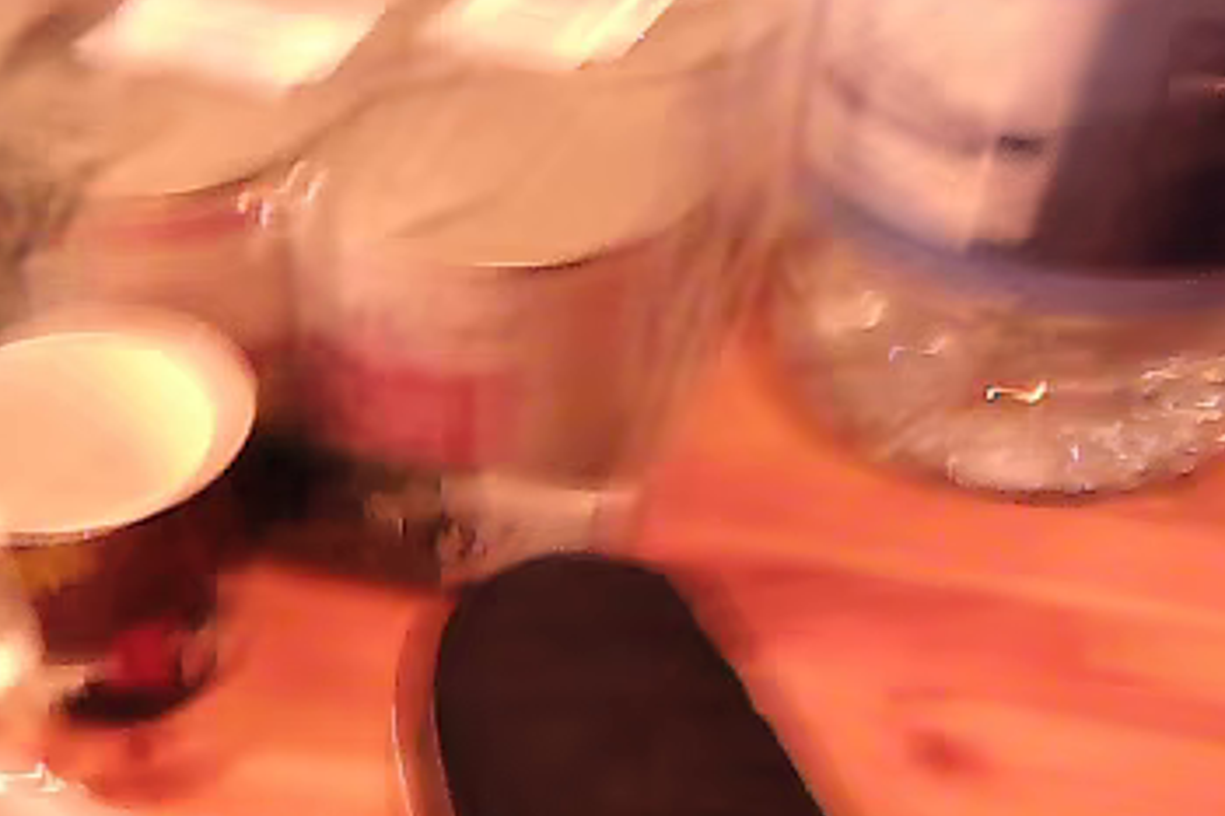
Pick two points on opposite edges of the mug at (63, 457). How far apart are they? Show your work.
Physical size ≈ 11.1 cm
Edges: (25, 701), (86, 314)
Size in pixels = √((86 − 25)² + (701 − 314)²) = 392 px
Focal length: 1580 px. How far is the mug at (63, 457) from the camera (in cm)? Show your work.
Depth = focal length × physical size / size in pixels = 1580 × 11.1 / 392 = 44.7 cm
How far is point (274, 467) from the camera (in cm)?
47.1
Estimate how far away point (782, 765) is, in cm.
37.2
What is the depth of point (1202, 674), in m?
0.459
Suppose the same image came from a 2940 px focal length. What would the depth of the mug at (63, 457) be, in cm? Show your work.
Depth = focal length × physical size / size in pixels = 2940 × 11.1 / 392 = 83.2 cm
